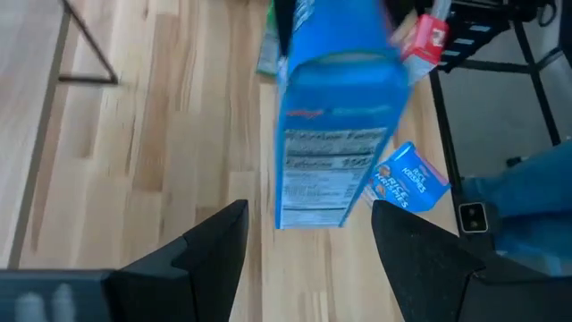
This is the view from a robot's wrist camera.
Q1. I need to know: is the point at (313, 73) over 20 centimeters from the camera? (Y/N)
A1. N

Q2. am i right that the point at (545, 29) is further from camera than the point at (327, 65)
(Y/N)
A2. Y

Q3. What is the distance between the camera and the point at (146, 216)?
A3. about 37.3 centimeters

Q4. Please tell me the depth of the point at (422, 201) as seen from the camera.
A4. about 33.2 centimeters

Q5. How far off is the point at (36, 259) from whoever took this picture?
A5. about 33.6 centimeters

